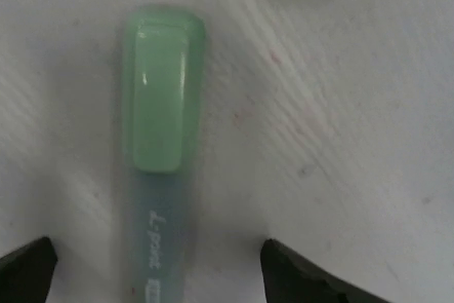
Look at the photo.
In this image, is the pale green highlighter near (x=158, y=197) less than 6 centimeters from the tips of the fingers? Yes.
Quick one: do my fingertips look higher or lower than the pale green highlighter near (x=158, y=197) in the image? Lower.
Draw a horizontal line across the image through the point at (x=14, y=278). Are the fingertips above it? Yes.
